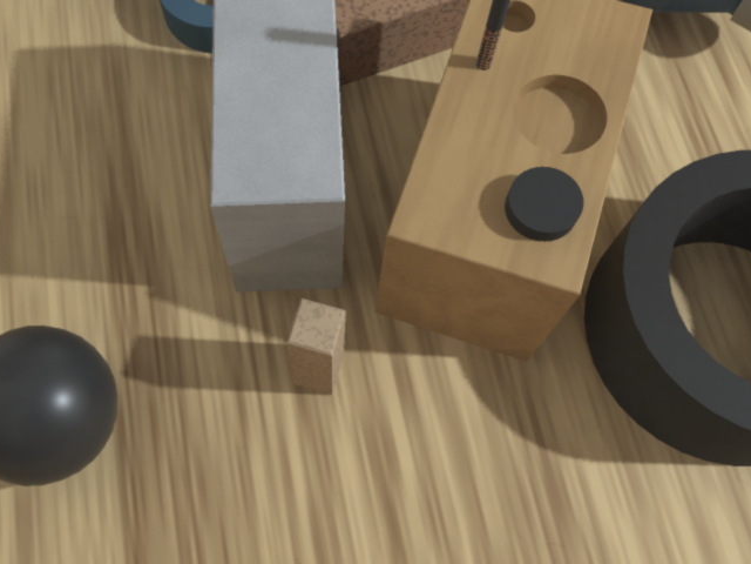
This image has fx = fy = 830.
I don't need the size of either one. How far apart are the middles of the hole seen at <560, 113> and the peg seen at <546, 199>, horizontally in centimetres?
4
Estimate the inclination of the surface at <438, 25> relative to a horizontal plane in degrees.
90
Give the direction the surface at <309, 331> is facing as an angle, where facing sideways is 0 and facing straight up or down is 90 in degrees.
90
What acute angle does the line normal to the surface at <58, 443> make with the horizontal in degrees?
38
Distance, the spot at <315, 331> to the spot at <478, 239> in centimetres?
6
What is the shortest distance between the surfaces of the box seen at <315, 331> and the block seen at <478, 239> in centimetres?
2
